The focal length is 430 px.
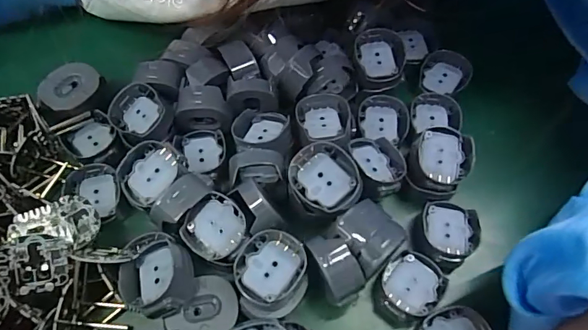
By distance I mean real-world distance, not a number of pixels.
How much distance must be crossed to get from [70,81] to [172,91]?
49 mm

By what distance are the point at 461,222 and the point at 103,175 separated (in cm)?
16.4

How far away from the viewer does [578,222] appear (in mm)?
132

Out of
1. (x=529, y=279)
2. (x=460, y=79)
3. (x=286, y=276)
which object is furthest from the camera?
(x=460, y=79)

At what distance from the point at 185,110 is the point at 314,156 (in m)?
0.07

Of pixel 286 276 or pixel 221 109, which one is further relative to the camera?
pixel 221 109

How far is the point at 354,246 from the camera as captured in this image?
0.547 ft

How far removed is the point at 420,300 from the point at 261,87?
0.12 m

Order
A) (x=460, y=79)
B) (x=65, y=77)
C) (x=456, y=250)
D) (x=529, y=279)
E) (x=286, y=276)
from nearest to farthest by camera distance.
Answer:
(x=529, y=279) → (x=286, y=276) → (x=456, y=250) → (x=65, y=77) → (x=460, y=79)

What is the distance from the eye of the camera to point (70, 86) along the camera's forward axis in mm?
208

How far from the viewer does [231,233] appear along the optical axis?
17.6cm

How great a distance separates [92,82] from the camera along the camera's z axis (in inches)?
8.23

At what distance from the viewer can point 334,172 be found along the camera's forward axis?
0.572 feet

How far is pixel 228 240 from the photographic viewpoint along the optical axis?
175 mm

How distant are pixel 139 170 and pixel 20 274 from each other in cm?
6.0

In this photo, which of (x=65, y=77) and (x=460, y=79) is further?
(x=460, y=79)

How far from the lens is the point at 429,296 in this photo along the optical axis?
0.18 m

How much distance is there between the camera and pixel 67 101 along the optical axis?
206 millimetres

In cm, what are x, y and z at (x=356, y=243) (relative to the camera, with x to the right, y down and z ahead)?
(2.4, 3.0, 16.6)

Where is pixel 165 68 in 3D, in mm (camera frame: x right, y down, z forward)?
(-63, -48, 213)

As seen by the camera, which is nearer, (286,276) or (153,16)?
(286,276)

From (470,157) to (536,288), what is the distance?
0.07 m

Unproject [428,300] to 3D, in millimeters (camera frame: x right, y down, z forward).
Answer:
(55, 55, 175)
